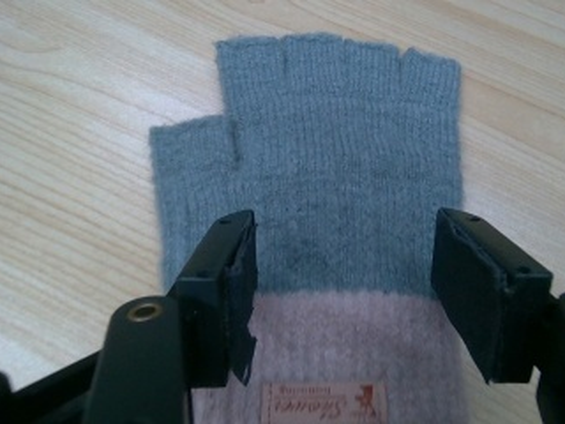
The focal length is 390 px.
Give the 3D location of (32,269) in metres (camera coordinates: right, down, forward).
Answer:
(-0.081, 0.019, 0.131)

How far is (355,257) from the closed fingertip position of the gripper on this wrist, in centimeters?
1.2

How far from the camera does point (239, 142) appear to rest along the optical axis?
0.140m

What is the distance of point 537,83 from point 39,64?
20.4cm

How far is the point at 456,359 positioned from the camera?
0.106m

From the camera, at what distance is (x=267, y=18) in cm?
16.6

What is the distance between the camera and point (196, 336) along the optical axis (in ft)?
0.229

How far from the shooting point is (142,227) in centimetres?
13.5

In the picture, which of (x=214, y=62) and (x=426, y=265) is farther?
(x=214, y=62)

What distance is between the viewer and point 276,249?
11.3cm

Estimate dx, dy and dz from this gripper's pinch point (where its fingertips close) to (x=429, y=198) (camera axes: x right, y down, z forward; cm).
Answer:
(3.3, -1.1, 1.7)

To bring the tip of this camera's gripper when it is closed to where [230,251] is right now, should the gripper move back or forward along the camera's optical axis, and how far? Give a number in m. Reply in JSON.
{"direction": "back", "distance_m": 0.034}

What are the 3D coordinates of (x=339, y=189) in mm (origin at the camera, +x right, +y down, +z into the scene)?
(19, -7, 128)

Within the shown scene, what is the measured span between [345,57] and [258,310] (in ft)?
0.348

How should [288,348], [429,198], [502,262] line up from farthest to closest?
1. [429,198]
2. [288,348]
3. [502,262]

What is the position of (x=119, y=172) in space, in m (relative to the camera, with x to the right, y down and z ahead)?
(-0.058, -0.014, 0.143)

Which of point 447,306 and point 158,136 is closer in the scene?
point 447,306

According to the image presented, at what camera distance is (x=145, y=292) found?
5.00 inches

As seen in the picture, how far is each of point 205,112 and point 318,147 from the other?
4.8 centimetres

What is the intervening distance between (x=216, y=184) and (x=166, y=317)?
0.247 ft

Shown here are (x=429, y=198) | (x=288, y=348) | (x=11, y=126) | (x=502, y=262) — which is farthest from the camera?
(x=11, y=126)

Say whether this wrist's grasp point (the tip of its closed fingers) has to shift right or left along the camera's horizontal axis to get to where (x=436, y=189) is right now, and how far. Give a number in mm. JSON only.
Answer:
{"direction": "right", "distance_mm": 36}

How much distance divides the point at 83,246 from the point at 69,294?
0.016 m

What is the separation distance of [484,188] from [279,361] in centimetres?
9.6

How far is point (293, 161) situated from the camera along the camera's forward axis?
0.134 m

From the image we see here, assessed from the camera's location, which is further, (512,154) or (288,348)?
(512,154)

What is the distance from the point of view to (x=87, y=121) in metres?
0.151
